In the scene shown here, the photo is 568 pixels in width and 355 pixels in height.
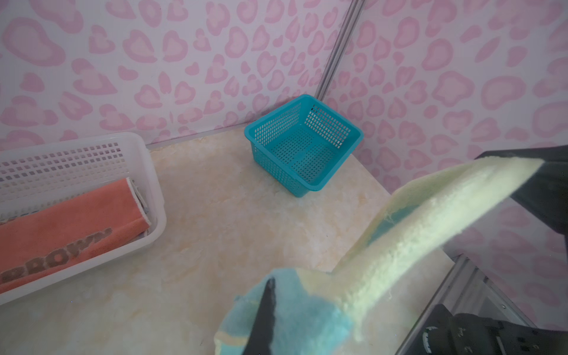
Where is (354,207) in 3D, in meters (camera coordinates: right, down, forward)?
(0.241, 0.090, 0.622)

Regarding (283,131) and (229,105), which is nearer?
(229,105)

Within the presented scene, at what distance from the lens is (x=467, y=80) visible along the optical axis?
1.660 ft

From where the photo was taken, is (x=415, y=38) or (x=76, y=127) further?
(x=415, y=38)

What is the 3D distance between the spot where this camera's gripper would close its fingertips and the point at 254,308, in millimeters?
51

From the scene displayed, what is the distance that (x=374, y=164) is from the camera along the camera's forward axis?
2.582ft

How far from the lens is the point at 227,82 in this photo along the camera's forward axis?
1.981 ft

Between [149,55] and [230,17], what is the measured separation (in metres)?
0.210

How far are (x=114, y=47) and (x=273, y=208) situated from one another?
48.4 cm

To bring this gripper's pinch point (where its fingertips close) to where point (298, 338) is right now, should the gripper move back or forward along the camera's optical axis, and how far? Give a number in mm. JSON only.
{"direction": "back", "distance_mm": 33}

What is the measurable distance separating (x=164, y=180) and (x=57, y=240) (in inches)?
8.51

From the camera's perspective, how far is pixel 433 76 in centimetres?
55.7

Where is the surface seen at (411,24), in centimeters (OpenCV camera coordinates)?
(38.1, -40.1, 56.0)

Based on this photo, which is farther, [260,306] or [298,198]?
[298,198]

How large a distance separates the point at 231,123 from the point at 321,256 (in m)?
0.512

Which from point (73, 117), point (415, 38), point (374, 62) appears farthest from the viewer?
point (374, 62)

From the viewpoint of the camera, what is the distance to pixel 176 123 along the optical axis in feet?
1.974

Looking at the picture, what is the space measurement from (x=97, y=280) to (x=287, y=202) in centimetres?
43.4

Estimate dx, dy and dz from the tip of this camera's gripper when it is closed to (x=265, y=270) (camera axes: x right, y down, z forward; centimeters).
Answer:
(-2.6, 14.9, 35.9)

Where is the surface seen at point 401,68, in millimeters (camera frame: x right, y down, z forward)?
(384, -313, 615)

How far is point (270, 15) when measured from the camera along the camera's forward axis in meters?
0.537

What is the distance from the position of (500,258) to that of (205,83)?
37.26 inches

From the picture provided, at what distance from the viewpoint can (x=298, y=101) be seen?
0.700 metres

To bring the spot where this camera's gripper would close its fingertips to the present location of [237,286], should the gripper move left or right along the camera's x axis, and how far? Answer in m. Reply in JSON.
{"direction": "left", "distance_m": 0.083}

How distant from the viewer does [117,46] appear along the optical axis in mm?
409

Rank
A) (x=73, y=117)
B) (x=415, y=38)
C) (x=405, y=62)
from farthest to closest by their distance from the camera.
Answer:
(x=405, y=62) > (x=415, y=38) > (x=73, y=117)

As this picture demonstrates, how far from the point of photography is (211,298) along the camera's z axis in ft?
1.308
